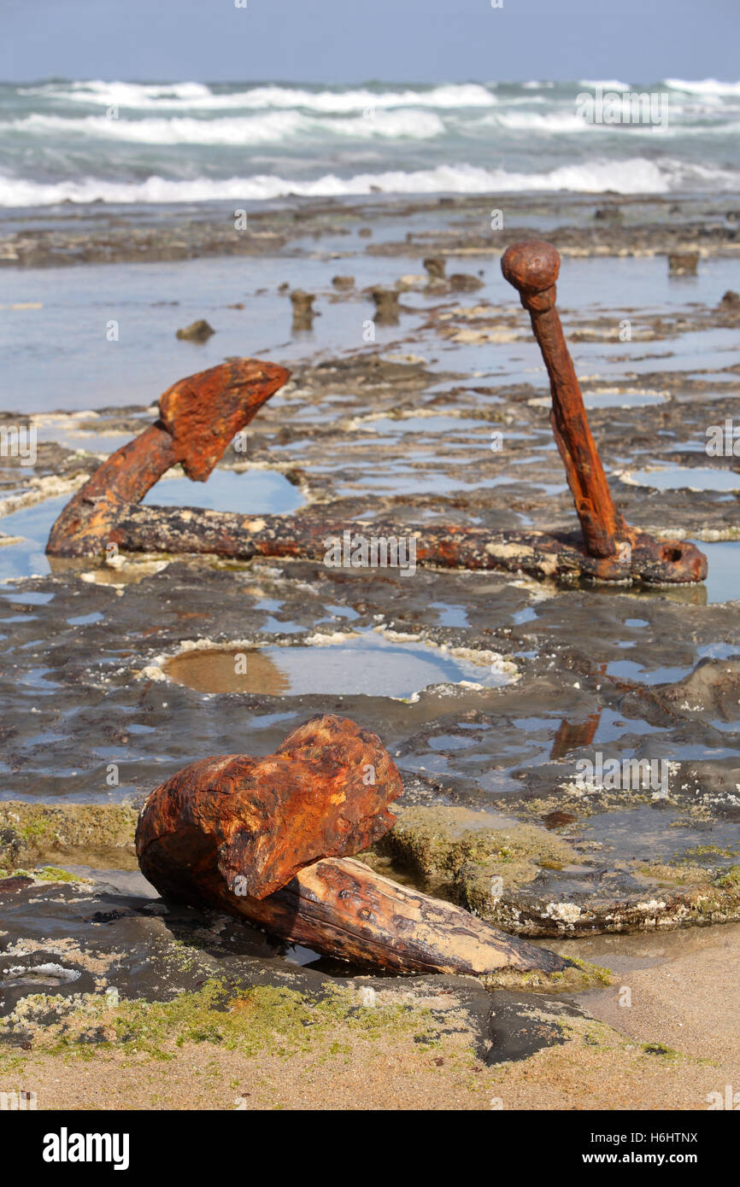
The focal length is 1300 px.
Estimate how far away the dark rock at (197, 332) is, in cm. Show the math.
Endpoints: (177, 339), (209, 324)
Real size ≈ 33.9 cm
Apparent size = √((209 − 177)² + (339 − 324)²) = 35 px
Depth = focal length × real size ÷ apparent size = 1300 × 33.9 ÷ 35 = 1259.1 cm
